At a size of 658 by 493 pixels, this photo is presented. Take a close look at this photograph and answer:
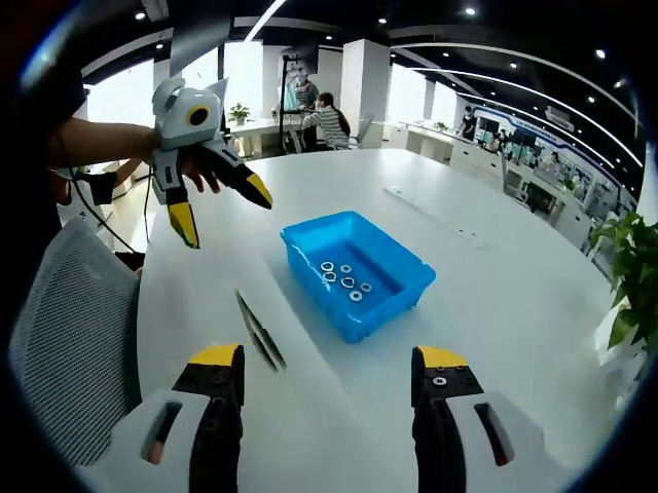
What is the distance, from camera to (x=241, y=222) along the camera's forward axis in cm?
38.9

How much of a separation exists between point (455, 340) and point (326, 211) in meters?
0.333

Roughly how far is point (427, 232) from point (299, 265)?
268 millimetres

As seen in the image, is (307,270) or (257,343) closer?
(257,343)

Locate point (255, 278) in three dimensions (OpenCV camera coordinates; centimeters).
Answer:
(-10.0, 3.7, 27.7)

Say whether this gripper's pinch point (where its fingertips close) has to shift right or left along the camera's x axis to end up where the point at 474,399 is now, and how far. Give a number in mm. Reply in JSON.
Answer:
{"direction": "right", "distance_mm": 69}

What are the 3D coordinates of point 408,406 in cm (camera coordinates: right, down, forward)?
(7.3, 14.4, 15.4)

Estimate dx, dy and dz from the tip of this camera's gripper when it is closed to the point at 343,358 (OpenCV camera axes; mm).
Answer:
(10, 45, 72)

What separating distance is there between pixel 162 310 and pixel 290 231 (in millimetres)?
208

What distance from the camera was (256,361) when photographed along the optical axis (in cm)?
18.7

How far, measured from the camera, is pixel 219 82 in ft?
1.976

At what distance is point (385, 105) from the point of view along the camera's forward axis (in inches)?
150.49

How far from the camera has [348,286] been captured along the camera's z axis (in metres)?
0.270

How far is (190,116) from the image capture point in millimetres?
164

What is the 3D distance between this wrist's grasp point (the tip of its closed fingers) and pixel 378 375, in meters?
0.092

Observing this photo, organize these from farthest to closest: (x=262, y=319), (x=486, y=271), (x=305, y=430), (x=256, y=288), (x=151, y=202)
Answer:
(x=151, y=202)
(x=486, y=271)
(x=256, y=288)
(x=262, y=319)
(x=305, y=430)

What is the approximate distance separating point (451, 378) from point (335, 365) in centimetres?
12.1

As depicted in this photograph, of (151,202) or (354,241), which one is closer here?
(354,241)

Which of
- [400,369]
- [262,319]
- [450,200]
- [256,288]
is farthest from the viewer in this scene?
[450,200]

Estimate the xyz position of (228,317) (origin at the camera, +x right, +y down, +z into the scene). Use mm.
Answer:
(-118, 77, 224)

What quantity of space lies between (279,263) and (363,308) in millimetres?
136

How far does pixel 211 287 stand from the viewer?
258 millimetres

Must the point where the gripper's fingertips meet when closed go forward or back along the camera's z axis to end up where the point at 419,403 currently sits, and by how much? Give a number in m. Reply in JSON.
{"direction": "back", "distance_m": 0.032}

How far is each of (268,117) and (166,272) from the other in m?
4.085

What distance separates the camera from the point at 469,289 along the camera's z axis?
277mm

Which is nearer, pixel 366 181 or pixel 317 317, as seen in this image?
pixel 317 317

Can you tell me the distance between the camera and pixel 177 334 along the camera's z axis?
0.635 feet
